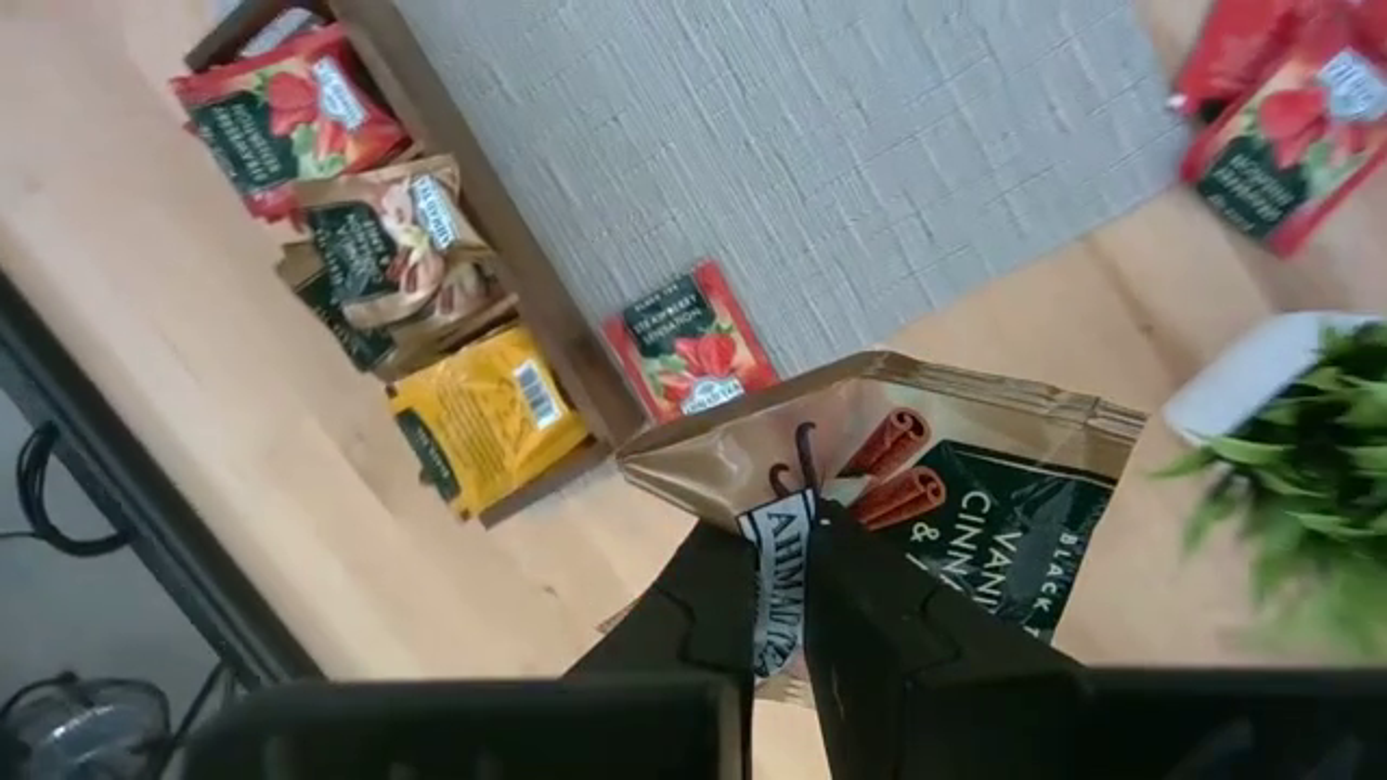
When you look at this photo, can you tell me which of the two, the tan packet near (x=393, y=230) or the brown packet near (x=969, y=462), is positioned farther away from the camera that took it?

The tan packet

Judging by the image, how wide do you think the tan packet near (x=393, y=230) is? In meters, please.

0.059 meters

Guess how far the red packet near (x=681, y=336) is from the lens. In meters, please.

0.342 meters

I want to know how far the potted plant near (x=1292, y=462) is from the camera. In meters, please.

0.217 meters

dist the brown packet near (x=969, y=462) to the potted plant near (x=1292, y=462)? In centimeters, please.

19.0 centimeters

